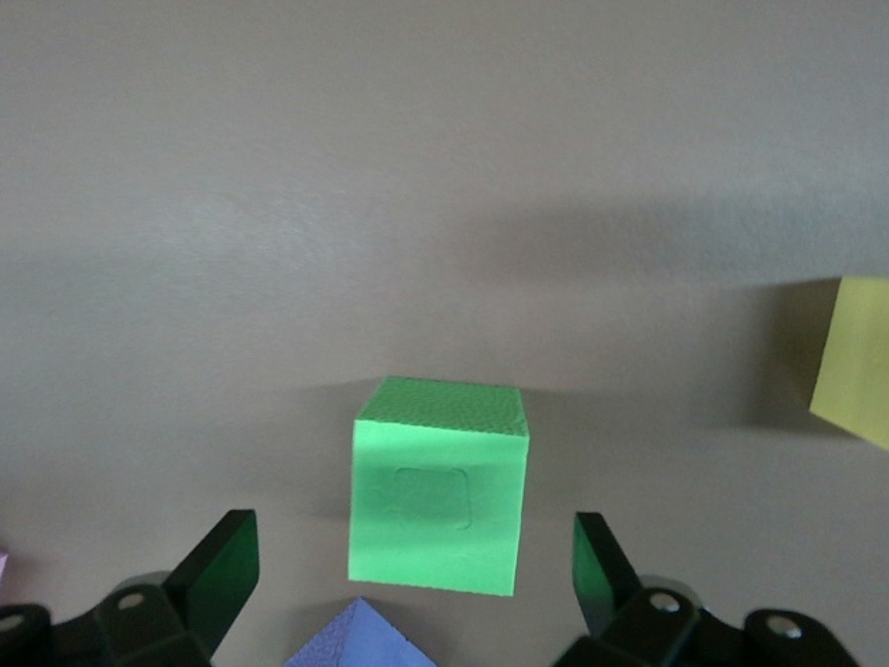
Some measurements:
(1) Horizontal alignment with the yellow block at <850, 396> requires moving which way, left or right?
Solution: right
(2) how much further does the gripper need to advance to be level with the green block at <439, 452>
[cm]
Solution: 2.4 centimeters
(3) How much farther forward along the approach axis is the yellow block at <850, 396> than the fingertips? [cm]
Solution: 5.1 centimeters
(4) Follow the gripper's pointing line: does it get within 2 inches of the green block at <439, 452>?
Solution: yes
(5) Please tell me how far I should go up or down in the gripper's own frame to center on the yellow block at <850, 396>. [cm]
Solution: up by 3.5 centimeters
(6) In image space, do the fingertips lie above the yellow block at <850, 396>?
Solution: no
